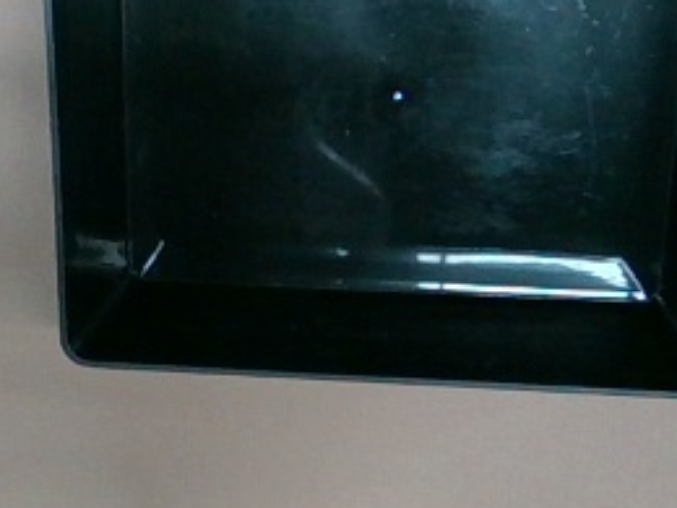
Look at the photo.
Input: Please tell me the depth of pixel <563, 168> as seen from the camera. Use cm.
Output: 56.5 centimetres
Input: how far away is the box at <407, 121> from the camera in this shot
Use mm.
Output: 561 millimetres
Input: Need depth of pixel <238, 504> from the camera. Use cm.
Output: 64.0 centimetres
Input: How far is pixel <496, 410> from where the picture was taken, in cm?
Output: 61.1 centimetres
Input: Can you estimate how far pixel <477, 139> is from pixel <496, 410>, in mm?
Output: 164 millimetres
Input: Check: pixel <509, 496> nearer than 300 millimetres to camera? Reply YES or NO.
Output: NO
